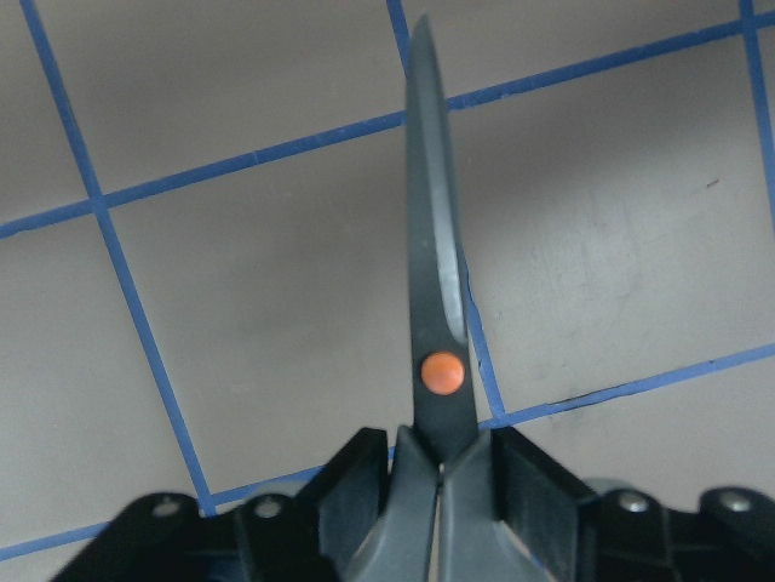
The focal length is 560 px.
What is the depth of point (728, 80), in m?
0.40
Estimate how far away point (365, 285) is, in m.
0.41
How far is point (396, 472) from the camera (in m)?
0.13
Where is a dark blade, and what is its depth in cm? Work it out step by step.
Pixel: (445, 418)
Opposite edges: (414, 32), (448, 459)
Apparent size = sqrt((448 - 414)^2 + (459 - 32)^2) = 428 px
Real size ≈ 10.0 cm
Depth = focal length * real size / apparent size = 560 * 10.0 / 428 = 13.1 cm
